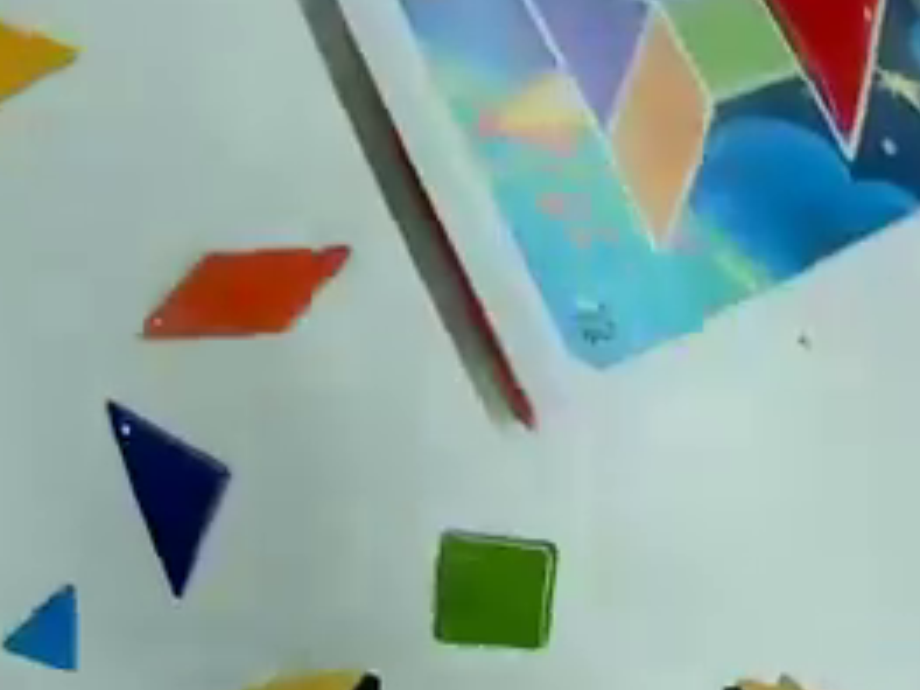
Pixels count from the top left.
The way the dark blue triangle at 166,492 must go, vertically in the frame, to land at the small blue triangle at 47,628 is down.
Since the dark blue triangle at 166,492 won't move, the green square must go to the left in the image to meet it.
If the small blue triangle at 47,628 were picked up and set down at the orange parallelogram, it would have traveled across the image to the right.
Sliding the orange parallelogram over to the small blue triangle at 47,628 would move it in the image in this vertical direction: down.
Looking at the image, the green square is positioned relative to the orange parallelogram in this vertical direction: down.
